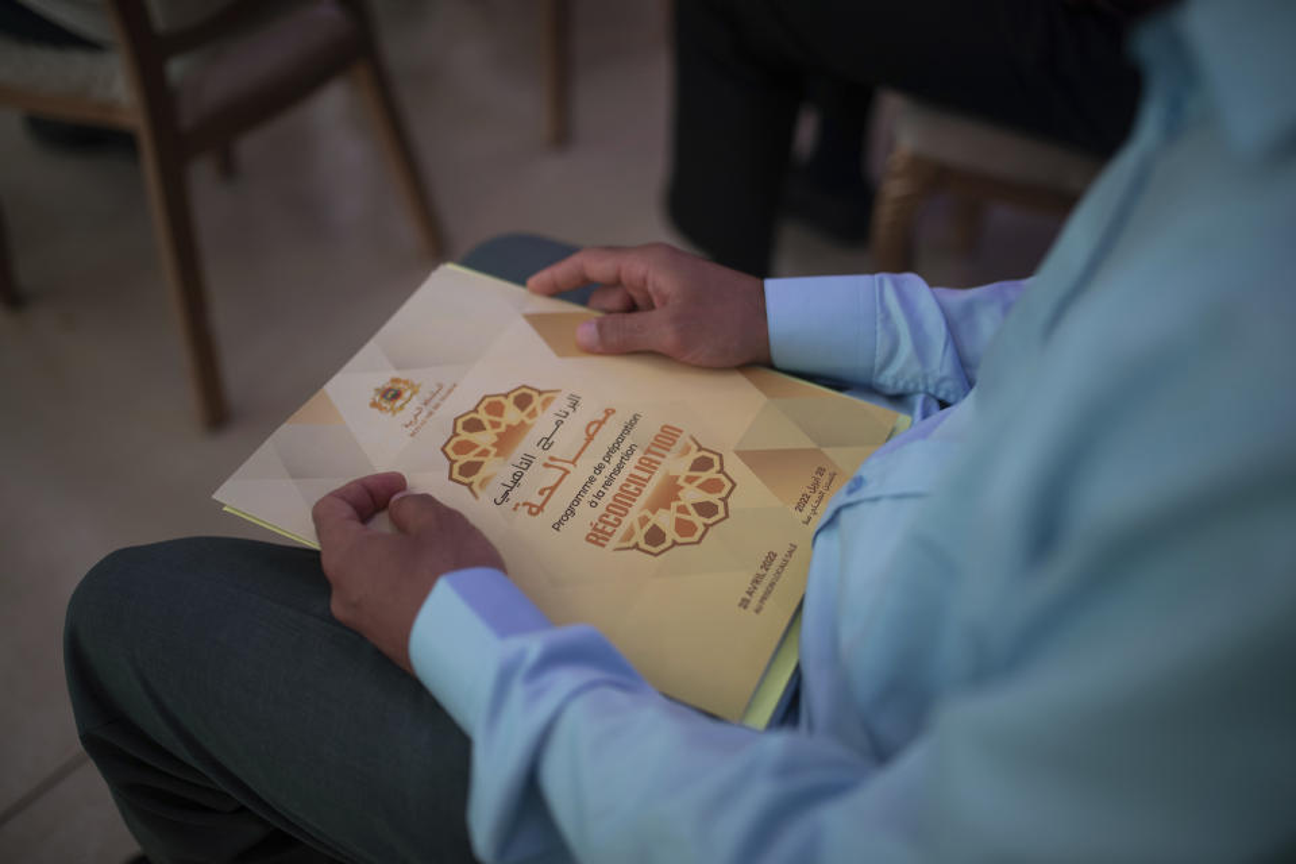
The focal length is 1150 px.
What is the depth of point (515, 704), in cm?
55.3
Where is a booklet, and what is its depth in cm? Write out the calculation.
Position in the image: (587, 475)
Edges: (328, 384), (809, 556)
Size in the image = √((809 − 328)² + (556 − 384)²) = 511 px
Real size ≈ 29.7 cm
Distance = focal length × real size / size in the image = 1150 × 29.7 / 511 = 66.8 cm
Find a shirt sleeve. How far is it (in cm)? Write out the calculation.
Position in the image: (887, 330)
Edges: (771, 324), (992, 335)
Size in the image = √((992 − 771)² + (335 − 324)²) = 221 px
Real size ≈ 13.9 cm
Distance = focal length × real size / size in the image = 1150 × 13.9 / 221 = 72.3 cm
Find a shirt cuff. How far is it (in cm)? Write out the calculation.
Position in the image: (467, 637)
Edges: (443, 706), (494, 569)
Size in the image = √((494 − 443)² + (706 − 569)²) = 146 px
Real size ≈ 7.3 cm
Distance = focal length × real size / size in the image = 1150 × 7.3 / 146 = 57.5 cm
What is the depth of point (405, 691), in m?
0.619
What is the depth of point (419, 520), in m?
0.626
